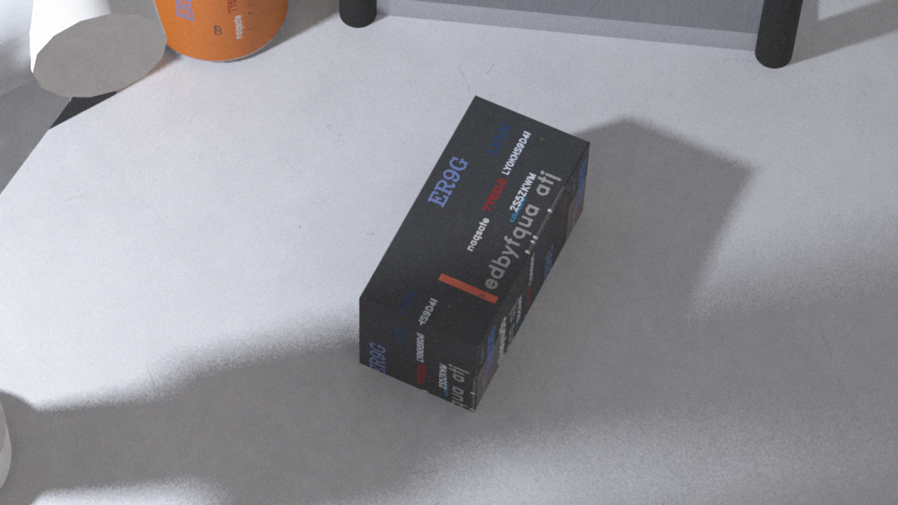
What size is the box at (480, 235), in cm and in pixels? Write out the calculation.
Physical span ≈ 14.4 cm
Endpoints: (402, 381), (542, 122)
Apparent span = √((542 − 402)² + (381 − 122)²) = 294 px
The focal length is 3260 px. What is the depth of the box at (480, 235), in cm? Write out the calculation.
Depth = focal length × physical span ÷ apparent span = 3260 × 14.4 ÷ 294 = 159.7 cm
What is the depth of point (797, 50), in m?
1.71
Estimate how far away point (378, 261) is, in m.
1.63
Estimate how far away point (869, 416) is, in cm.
159.5
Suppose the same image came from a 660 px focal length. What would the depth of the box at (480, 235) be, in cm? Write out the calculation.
Depth = focal length × physical span ÷ apparent span = 660 × 14.4 ÷ 294 = 32.3 cm
